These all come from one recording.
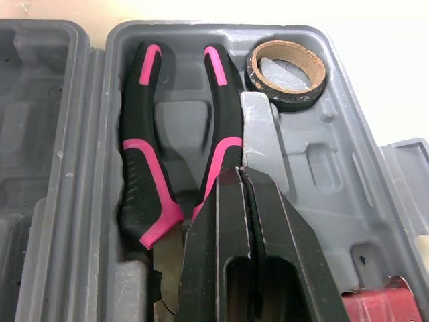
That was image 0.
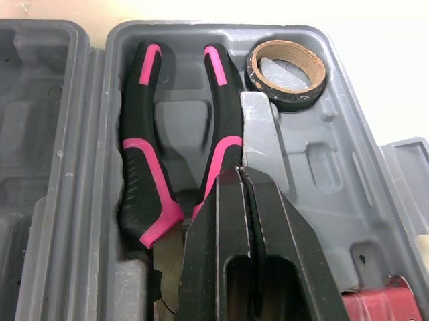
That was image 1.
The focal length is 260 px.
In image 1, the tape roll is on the right.
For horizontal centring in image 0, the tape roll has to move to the left.
